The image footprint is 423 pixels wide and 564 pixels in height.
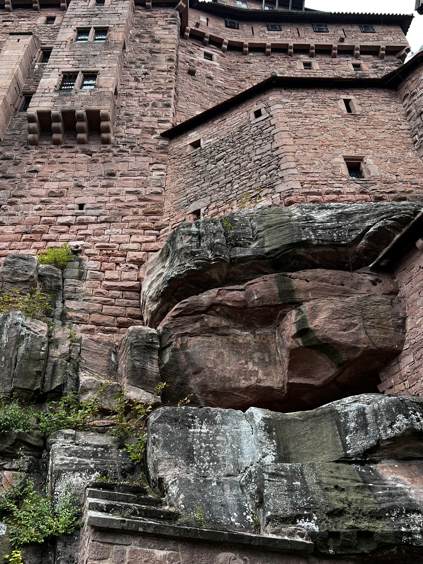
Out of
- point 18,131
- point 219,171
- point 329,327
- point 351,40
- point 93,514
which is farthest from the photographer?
point 351,40

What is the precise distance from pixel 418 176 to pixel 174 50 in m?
9.40

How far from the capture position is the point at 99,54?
51.0 ft

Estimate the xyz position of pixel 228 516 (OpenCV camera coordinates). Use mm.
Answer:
(163, 2232, 5295)

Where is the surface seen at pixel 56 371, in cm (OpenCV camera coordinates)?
(-223, 129, 802)

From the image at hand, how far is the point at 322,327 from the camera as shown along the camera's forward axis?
7.82m

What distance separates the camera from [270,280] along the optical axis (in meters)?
8.54

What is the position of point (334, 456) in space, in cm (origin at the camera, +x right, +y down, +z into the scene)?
(128, 181, 574)

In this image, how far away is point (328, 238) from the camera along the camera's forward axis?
8.89m

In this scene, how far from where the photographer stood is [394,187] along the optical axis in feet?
35.6

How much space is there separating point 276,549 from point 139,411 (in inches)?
121

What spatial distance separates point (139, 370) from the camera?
804cm

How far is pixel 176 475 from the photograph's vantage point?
5.73 meters

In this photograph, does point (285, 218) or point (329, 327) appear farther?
point (285, 218)

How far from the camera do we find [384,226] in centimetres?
896

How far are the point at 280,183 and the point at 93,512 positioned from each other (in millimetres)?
7574

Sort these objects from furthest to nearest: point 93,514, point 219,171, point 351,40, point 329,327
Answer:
point 351,40 → point 219,171 → point 329,327 → point 93,514

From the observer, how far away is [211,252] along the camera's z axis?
890 cm

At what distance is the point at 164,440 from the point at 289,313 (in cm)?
306

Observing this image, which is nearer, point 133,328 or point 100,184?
point 133,328

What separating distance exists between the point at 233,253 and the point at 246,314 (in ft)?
3.63

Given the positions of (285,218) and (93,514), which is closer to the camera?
(93,514)

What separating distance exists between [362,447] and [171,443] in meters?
2.02
